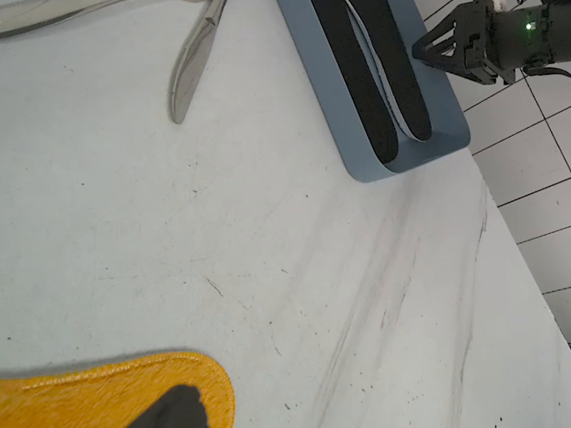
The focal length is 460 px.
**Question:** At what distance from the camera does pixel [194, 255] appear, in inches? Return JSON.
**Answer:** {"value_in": 13}

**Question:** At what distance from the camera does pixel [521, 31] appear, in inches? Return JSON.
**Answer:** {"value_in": 14}

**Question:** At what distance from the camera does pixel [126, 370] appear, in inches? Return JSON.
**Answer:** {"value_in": 11}

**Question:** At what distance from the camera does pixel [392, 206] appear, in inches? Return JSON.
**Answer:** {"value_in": 18}

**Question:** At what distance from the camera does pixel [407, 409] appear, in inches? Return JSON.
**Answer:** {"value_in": 15}

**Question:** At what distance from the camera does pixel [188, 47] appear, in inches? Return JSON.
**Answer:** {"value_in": 14}

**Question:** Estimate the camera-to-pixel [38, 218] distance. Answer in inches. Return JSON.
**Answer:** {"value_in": 11}

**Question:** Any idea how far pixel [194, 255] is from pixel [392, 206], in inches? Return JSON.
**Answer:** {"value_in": 8}

